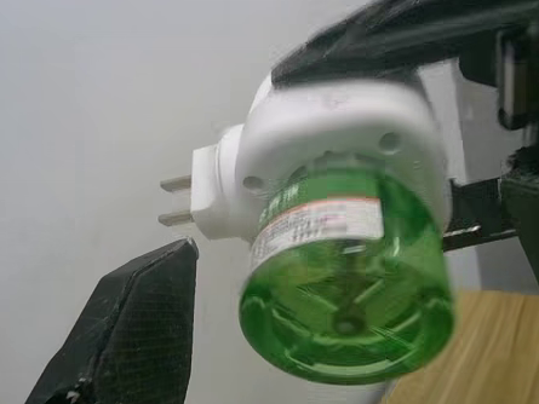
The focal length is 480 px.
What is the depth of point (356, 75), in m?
0.106
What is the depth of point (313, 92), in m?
0.103
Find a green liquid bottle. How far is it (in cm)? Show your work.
Position in the image: (347, 301)
Edge pixels: (347, 167), (347, 384)
Apparent size = 384 - 167 = 217 px
True size ≈ 4.5 cm
Distance from the camera = focal length × true size / apparent size = 480 × 4.5 / 217 = 10.0 cm
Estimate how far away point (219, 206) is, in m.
0.111
